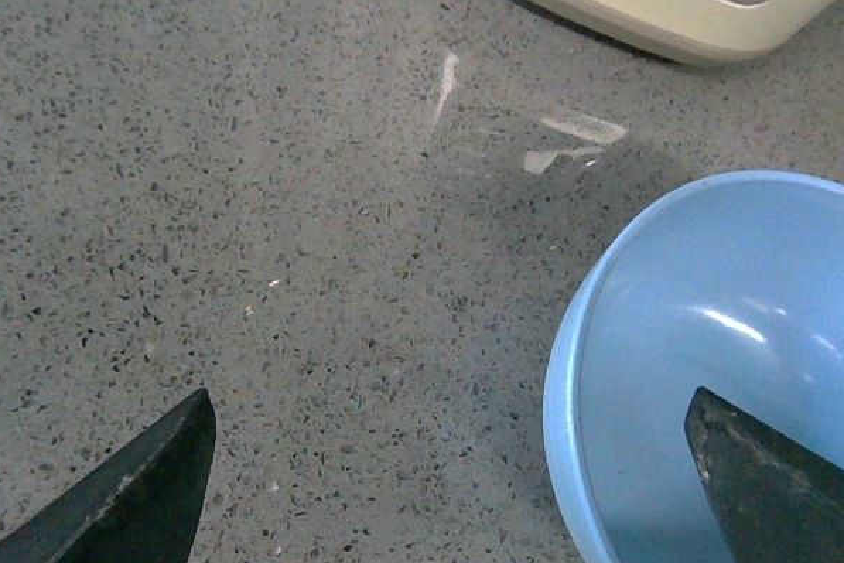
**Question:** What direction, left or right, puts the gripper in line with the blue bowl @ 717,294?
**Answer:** right

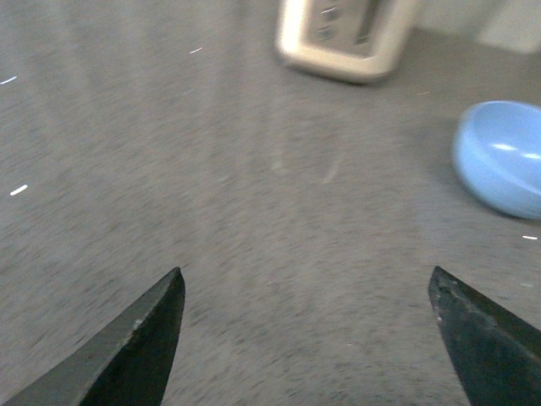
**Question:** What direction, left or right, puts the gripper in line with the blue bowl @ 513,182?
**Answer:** right

